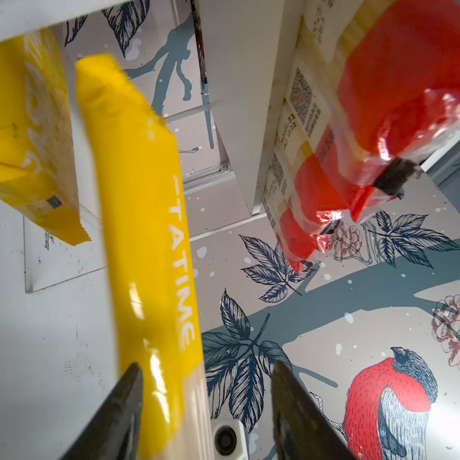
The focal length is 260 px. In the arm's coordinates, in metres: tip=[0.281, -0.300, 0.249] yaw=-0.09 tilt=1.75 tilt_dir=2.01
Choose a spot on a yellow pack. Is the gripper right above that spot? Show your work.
Yellow pack: pixel (7, 147)
Going straight down, the gripper lands: left of the image
Offset right in the image ≈ -0.103 m, ignoring height (the point only appears right of the landing spot because of the viewpoint)
Offset up in the image ≈ 0.007 m
Image right, in the arm's axes = (cos(yaw), sin(yaw)) = (cos(-0.09), sin(-0.09)) = (0.996, -0.090)
Image up, in the arm's axes = (-sin(yaw), cos(yaw)) = (0.090, 0.996)
Move = offset right × image right + offset up × image up = -0.103 × (0.996, -0.090) + 0.007 × (0.090, 0.996) = (-0.102, 0.016) m
New position = tip + move = (0.281, -0.300) + (-0.102, 0.016) = (0.179, -0.284) m
Length of the move = √((-0.102)² + 0.016²) = 0.103 m
Lined up (within 0.02 m)? 0.103 ≥ 0.02, so no
